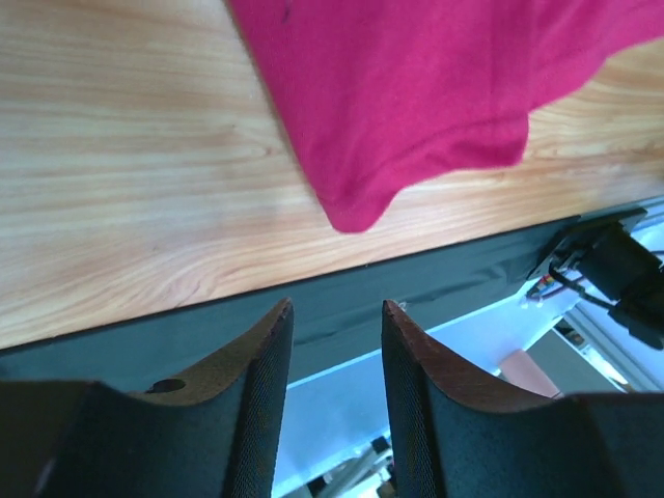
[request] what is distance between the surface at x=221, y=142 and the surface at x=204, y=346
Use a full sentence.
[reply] A straight line from the surface at x=221, y=142 to the surface at x=204, y=346 would be 11.9 cm long.
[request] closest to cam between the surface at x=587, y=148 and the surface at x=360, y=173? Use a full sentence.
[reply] In the depth comparison of the surface at x=587, y=148 and the surface at x=360, y=173, the closer one is the surface at x=360, y=173.
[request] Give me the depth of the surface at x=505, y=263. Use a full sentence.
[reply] From the viewpoint of this photo, the surface at x=505, y=263 is 36.9 cm away.
